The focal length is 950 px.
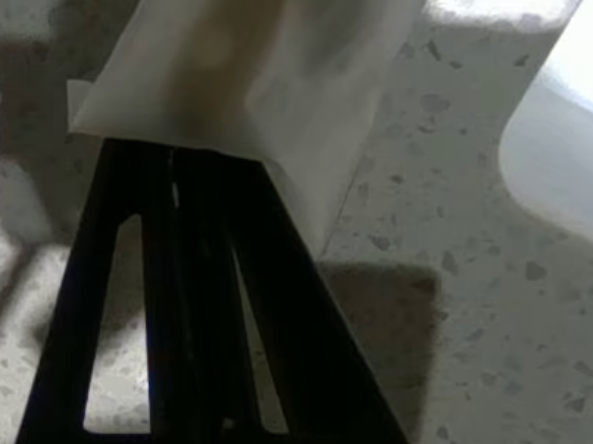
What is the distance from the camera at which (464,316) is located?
0.22m

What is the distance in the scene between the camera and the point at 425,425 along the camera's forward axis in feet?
0.74

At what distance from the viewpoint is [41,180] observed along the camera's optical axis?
0.686 feet

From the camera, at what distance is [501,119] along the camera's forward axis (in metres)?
0.21

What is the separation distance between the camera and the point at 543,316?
0.22 meters

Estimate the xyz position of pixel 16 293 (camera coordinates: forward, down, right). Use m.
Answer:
(0.220, 0.017, -0.066)

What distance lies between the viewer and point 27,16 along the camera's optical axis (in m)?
0.20

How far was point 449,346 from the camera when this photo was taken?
221 millimetres

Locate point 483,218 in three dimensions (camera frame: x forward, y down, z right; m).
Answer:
(0.214, -0.001, 0.038)

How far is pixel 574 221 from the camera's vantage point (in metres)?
0.22

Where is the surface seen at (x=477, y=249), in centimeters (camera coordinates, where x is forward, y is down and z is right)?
(21.6, 0.5, 3.7)

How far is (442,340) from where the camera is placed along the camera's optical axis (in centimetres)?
22.1
